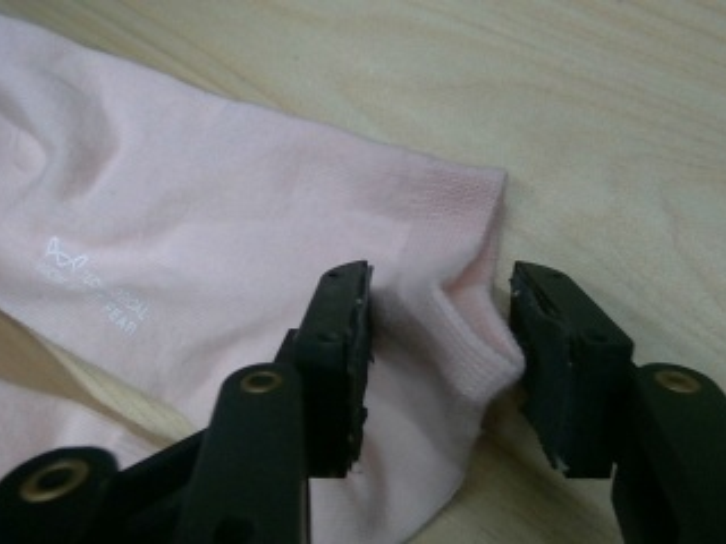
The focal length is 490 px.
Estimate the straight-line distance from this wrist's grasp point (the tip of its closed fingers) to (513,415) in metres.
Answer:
0.03

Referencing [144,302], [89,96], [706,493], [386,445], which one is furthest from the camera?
[89,96]

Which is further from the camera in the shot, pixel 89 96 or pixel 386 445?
pixel 89 96

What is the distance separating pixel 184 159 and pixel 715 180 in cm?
12.6

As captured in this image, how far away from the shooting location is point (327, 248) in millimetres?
105

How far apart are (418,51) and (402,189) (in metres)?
0.06

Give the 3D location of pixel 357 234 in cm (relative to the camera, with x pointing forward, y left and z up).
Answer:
(10.4, 0.1, 0.8)

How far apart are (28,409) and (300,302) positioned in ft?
0.22

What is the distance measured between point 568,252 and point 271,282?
6.8 cm

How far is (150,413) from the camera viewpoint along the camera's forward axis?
0.12 metres

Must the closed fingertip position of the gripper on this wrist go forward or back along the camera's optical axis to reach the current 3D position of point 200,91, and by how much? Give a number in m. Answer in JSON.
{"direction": "forward", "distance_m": 0.024}

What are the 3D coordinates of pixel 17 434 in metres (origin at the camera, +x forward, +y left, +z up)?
(0.108, 0.072, -0.034)

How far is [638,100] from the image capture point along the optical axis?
4.60 inches

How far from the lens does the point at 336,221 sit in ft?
0.35

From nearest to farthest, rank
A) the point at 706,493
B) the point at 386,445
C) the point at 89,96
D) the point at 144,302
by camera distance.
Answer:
the point at 706,493 < the point at 386,445 < the point at 144,302 < the point at 89,96

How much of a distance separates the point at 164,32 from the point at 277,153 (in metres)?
0.08

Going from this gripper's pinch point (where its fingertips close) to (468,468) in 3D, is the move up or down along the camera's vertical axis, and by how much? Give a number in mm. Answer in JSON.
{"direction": "down", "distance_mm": 34}

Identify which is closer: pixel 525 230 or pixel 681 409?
pixel 681 409

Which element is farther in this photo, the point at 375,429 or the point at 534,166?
the point at 534,166

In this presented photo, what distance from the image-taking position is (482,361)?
8.6cm

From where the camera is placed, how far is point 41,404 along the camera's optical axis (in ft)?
0.39

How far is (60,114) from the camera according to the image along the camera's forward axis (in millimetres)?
131

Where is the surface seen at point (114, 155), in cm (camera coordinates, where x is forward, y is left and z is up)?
(13.1, 6.3, 3.0)

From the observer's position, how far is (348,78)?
0.14m

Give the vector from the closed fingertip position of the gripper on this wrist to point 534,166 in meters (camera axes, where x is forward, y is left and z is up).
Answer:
(0.007, -0.025, 0.033)

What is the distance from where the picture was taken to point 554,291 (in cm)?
8.0
